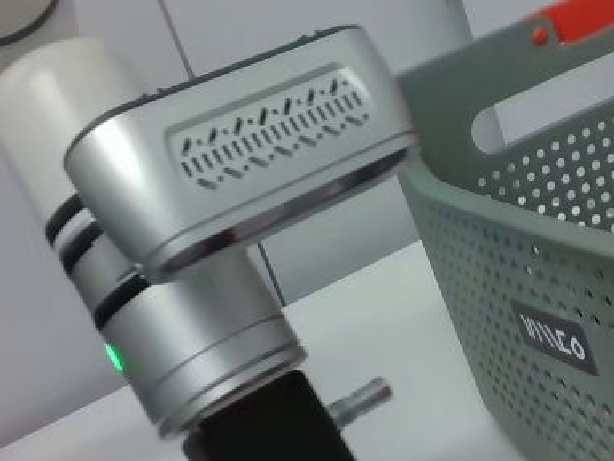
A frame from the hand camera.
[request] Estimate the real-world distance between point [95, 415] and point [585, 346]. In meters, please. Roughly is fine. Return JSON.
[reply] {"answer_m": 0.54}
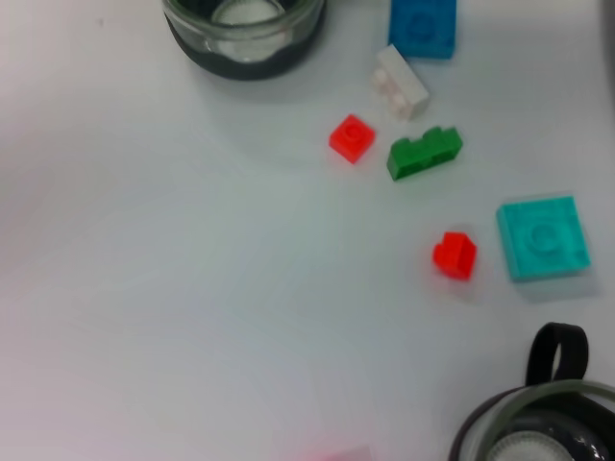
[request] Estimate the real-world distance between point [63, 349] and point [205, 423]. In meters, please. Roughly is fine. Return JSON.
[reply] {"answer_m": 0.07}
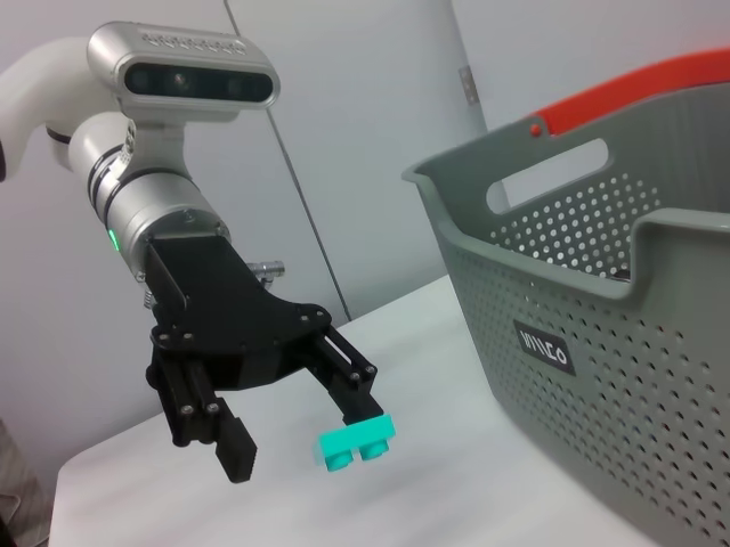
[request] Estimate the real-world distance between point [600, 434] and point [126, 64]. In meters, please. Roughly is fine. Return JSON.
[reply] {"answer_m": 0.32}
